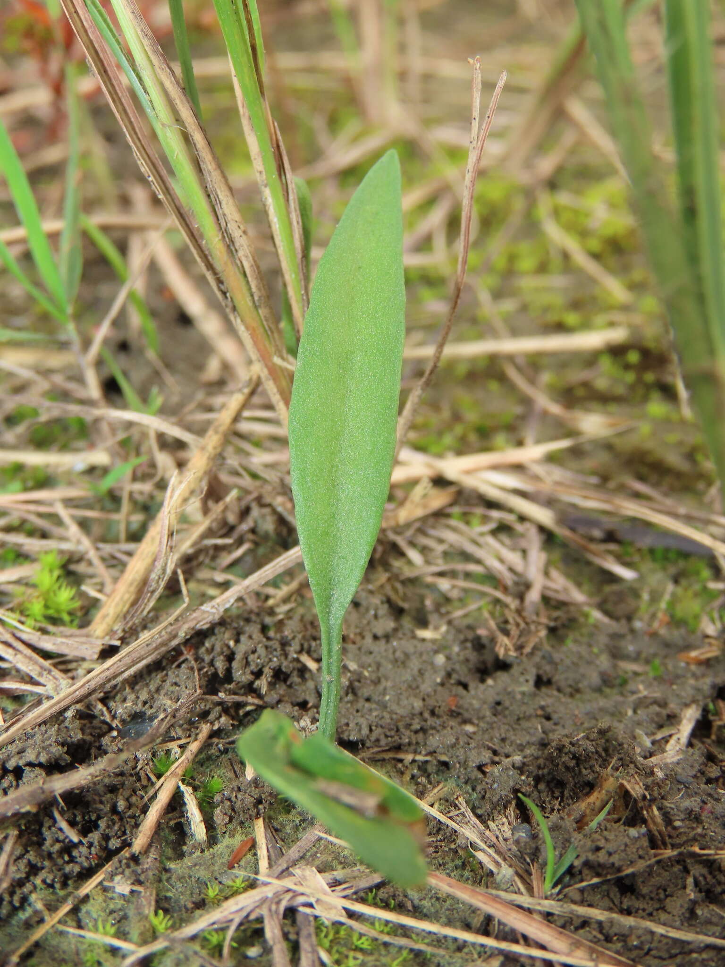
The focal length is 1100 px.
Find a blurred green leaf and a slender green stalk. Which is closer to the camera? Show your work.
Blurred green leaf: pixel (337, 792), depth ≈ 10.9 cm
Slender green stalk: pixel (71, 197), depth ≈ 17.5 cm
Comparison: 10.9 < 17.5
Closer to the camera: blurred green leaf
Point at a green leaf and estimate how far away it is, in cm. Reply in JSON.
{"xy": [347, 407], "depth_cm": 13.2}
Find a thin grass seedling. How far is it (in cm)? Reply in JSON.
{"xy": [551, 858], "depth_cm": 12.4}
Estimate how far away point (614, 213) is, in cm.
24.2
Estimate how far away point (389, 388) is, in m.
0.130
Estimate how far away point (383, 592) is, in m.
0.161
